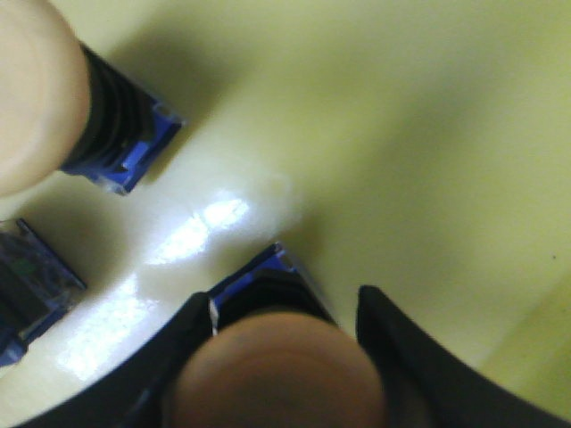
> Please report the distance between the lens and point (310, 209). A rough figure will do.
15 centimeters from the camera.
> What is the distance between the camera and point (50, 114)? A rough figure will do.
That's 7 centimeters.
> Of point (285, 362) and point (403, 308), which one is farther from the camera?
Point (403, 308), I'd say.
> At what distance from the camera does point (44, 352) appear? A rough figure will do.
The depth is 15 centimeters.
